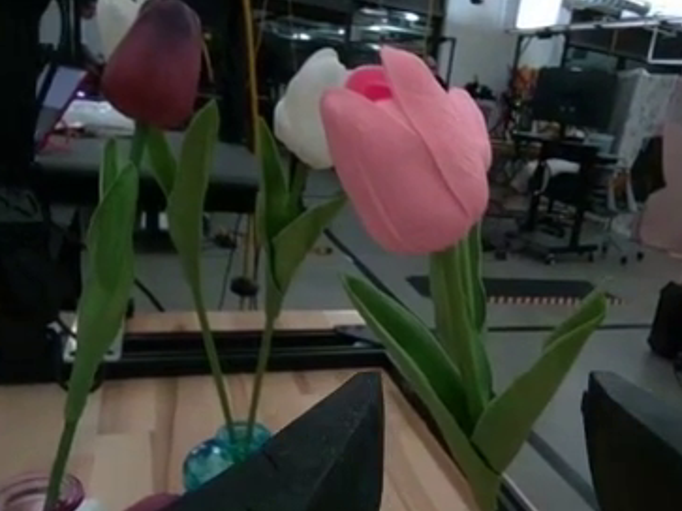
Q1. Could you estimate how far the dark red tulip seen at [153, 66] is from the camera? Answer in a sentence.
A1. The depth is 8.4 inches.

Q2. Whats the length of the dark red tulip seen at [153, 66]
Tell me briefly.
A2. Around 1.8 inches long.

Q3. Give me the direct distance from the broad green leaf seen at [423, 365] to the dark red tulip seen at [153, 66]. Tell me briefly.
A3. Looks like 5.6 inches.

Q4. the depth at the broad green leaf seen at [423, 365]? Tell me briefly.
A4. 7.3 inches or so.

